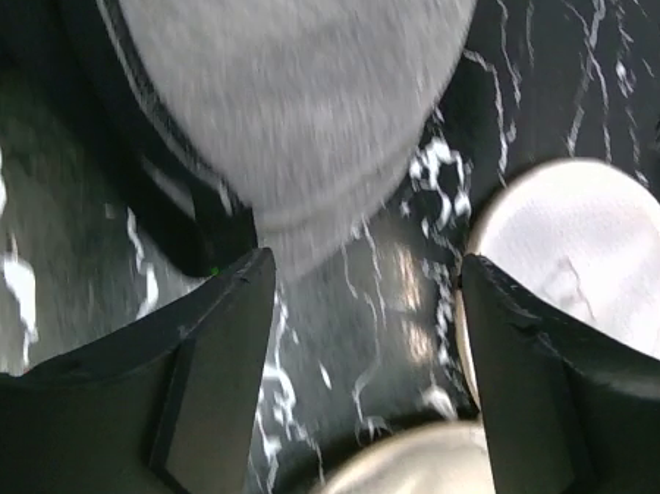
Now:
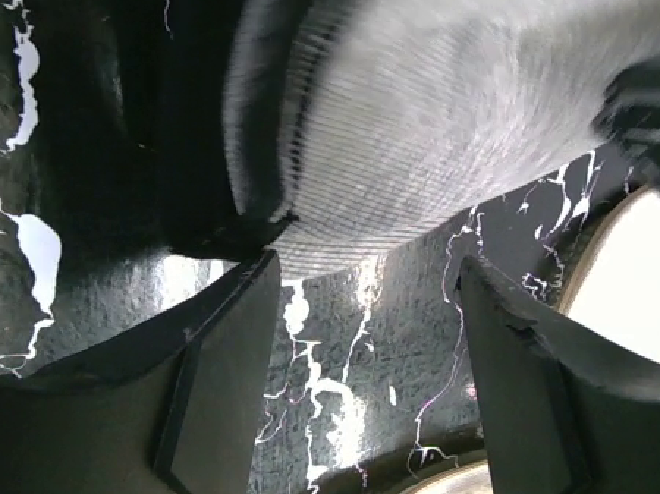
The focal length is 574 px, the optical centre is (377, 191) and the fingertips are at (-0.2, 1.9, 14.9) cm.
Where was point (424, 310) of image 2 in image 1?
[336, 302]
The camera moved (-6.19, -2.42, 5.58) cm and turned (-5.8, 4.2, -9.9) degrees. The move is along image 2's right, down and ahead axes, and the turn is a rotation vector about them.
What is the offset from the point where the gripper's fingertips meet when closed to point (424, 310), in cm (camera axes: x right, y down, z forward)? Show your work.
Match in image 1: (336, 302)
Lens distortion: small
With the camera's turn undone = (336, 302) rotated by (5.8, -4.2, 9.9) degrees = (281, 231)
Disparity in x = 281 − 424 = -143 px
Pixels from centre = 281 − 377 = -96 px
Depth = (focal length × move right − pixels from centre × move ahead) / disparity = (574 × (-6.19) − (-96) × 5.58) / (-143) = (-3553.06 − (-535.68)) / (-143) = -3017.38 / (-143) = 21.1 cm
Right of the camera = (x − centre x) × depth / focal length = (424 − 377) × 21.1 / 574 = 1.7 cm
Down from the camera = (y − centre y) × depth / focal length = (310 − 191) × 21.1 / 574 = 4.4 cm
From the fingertips = (right, down, depth) − fingertips = (1.7, 4.4, 21.1) − (-0.2, 1.9, 14.9) = (1.9, 2.5, 6.2) cm
Between the fingers? no
